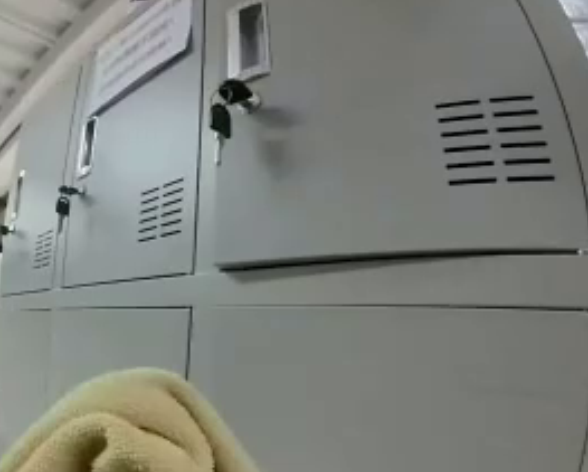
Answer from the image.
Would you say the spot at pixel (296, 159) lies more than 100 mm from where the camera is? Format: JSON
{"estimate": true}
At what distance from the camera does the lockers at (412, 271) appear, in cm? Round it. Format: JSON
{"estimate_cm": 23}
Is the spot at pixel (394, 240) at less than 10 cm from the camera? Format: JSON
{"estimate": false}
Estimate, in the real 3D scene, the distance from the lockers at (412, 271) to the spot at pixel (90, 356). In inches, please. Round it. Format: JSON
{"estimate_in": 14}
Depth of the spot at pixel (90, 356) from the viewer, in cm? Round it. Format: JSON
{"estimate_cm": 34}
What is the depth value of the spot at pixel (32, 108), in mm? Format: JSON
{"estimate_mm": 636}
